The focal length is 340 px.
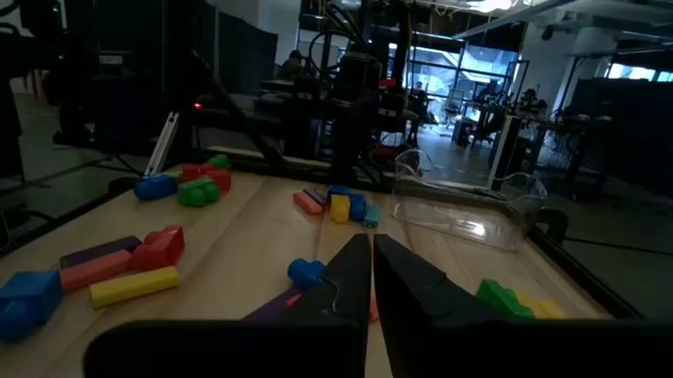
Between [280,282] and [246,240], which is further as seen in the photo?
[246,240]

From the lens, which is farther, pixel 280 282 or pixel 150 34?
pixel 150 34

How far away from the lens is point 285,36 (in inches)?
200.41

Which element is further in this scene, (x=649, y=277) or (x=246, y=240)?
(x=649, y=277)

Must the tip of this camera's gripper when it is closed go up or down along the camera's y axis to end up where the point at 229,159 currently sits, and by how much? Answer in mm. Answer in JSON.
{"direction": "up", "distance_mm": 92}

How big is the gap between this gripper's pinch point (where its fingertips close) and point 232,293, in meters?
0.303

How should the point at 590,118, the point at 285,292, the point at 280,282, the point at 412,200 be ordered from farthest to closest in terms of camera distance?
1. the point at 590,118
2. the point at 412,200
3. the point at 280,282
4. the point at 285,292

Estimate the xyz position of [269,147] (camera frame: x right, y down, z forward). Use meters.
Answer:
(-0.152, -0.096, 0.743)

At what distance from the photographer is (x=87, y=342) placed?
0.283 meters

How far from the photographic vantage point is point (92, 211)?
492 mm

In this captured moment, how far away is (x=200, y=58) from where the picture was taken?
693 millimetres

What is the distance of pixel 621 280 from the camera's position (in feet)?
8.478

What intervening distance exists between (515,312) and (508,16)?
5734 mm

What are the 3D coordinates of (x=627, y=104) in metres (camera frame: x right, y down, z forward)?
(3.594, -1.091, 4.236)

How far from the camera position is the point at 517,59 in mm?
5018

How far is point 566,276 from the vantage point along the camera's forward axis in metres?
0.518

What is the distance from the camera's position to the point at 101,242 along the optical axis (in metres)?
0.424

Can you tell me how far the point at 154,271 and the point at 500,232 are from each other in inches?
22.19

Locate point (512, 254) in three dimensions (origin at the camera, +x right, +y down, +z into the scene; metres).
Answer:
(0.285, 0.104, 0.562)

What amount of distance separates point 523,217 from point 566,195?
492.7cm

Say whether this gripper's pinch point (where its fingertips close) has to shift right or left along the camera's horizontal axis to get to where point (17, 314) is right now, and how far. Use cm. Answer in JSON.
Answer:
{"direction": "left", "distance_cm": 26.6}

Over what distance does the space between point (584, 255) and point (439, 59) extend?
3.332 m

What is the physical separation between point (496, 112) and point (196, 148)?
15.786 feet

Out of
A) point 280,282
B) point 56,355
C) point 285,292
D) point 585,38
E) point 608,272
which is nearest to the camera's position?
point 56,355

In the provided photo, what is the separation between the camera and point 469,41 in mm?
5078

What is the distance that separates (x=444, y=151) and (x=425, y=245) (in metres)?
4.306

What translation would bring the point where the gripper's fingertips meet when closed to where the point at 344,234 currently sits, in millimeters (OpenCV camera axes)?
(-3, 50, 432)
